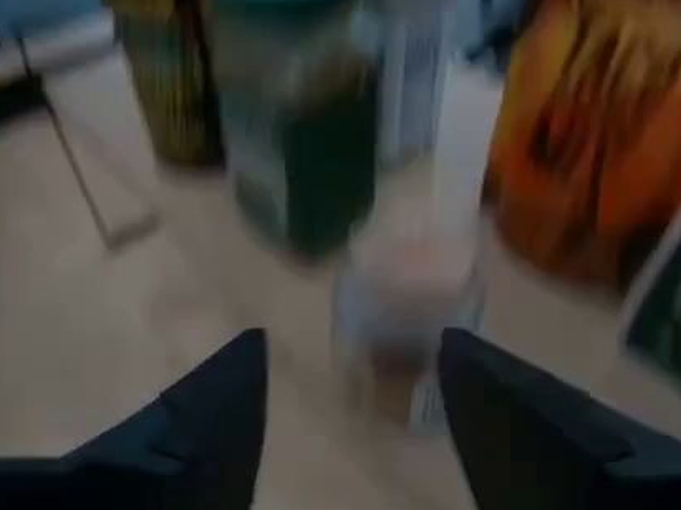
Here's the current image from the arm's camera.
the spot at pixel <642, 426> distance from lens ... 6.9 centimeters
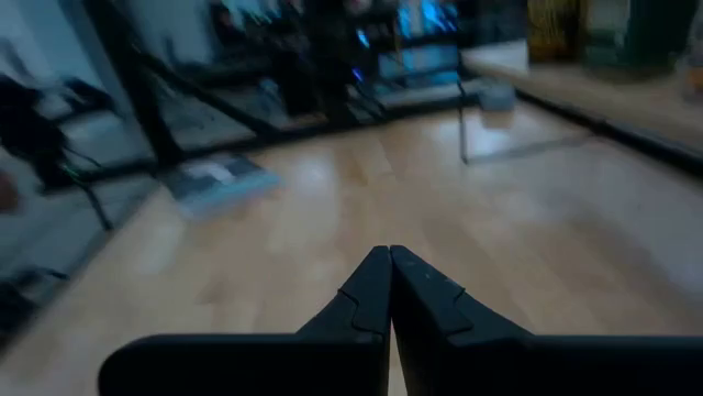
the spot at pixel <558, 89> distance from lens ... 26.5 centimeters
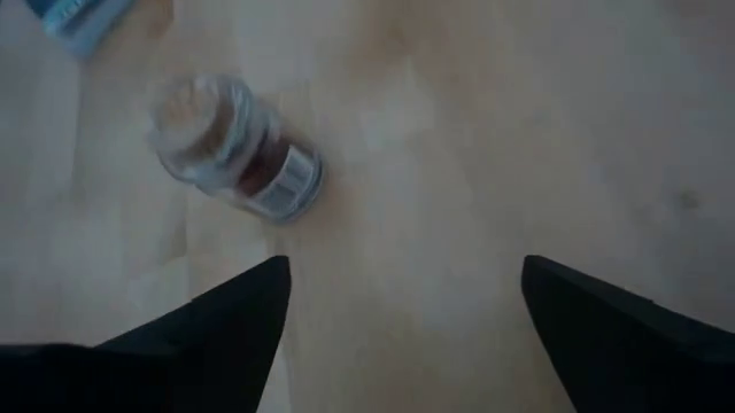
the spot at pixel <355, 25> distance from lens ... 18.0 centimeters
